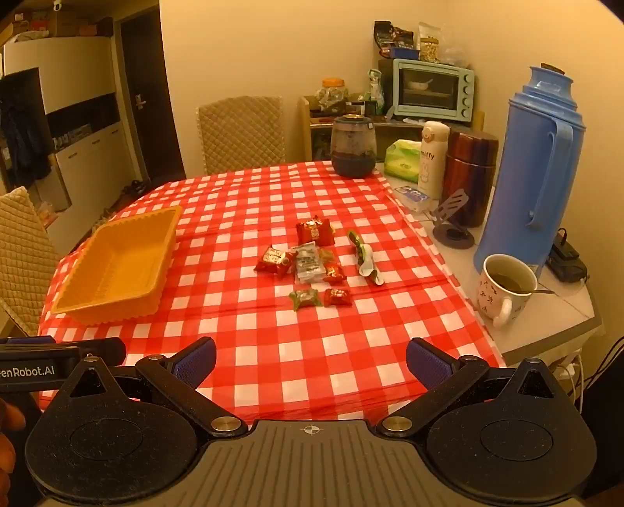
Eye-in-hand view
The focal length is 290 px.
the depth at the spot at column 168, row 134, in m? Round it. It's roughly 2.84 m from the lens.
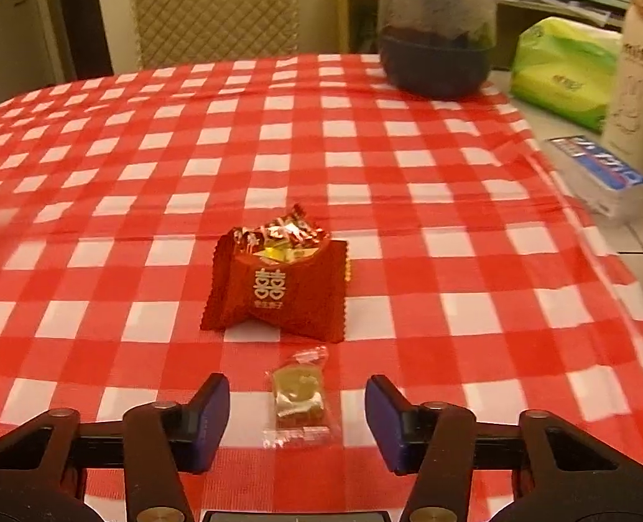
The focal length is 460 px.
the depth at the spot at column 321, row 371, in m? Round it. It's roughly 0.21 m from the lens.
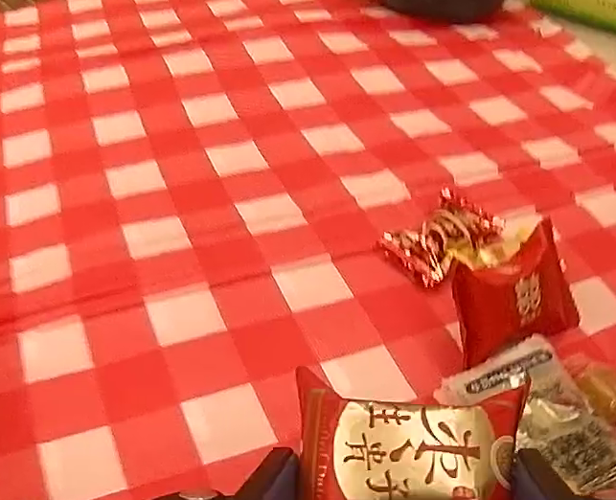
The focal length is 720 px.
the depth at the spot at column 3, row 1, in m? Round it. It's roughly 1.05 m from the lens.
